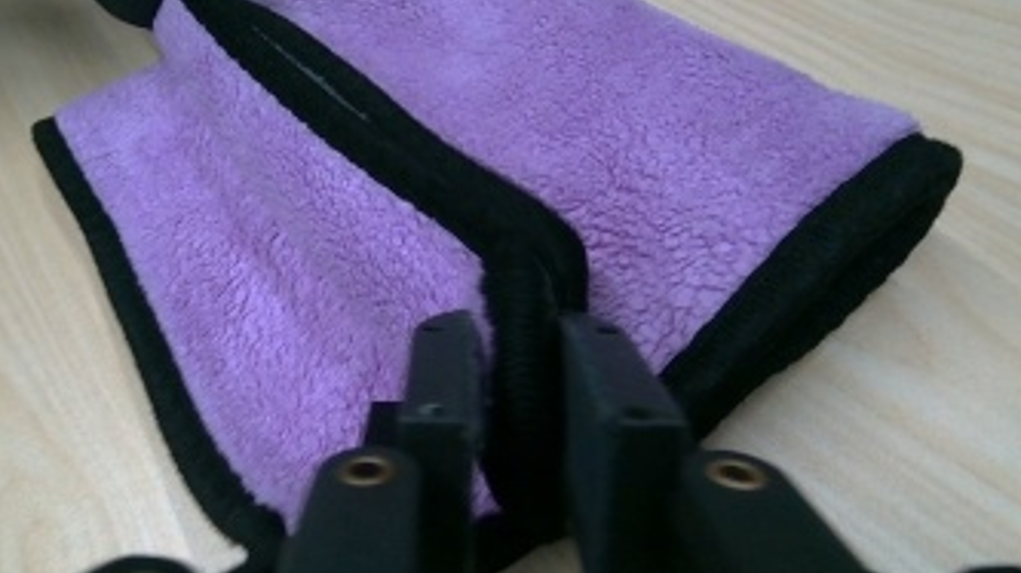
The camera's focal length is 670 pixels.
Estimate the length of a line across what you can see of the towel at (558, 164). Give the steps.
Actual size ≈ 17.8 cm
Endpoints: (102, 272), (851, 95)
Apparent size = √((851 − 102)² + (272 − 95)²) = 770 px
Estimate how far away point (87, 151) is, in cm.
20.1
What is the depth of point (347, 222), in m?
0.142
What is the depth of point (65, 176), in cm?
19.8
